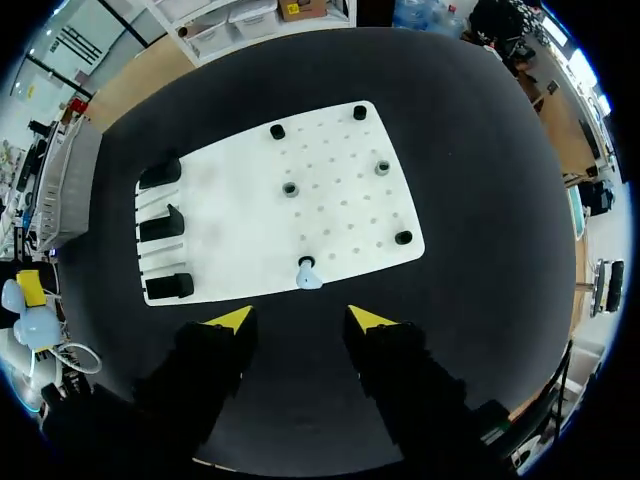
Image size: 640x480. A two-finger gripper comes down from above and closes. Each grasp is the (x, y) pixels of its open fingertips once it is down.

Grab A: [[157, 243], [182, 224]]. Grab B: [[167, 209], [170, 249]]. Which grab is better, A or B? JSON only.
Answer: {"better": "B", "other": "too_narrow"}

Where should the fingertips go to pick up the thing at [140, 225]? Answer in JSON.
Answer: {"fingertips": [[146, 245], [196, 208]]}

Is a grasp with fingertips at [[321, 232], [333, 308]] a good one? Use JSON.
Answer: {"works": false, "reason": "slips"}

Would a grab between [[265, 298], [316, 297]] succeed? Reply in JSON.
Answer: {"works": false, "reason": "slips"}

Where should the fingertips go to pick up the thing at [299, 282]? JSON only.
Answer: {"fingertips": [[286, 274], [336, 266]]}

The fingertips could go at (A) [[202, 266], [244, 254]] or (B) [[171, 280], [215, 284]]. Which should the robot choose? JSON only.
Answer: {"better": "B", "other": "misses"}

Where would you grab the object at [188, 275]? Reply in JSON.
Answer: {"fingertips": [[172, 284], [215, 279]]}

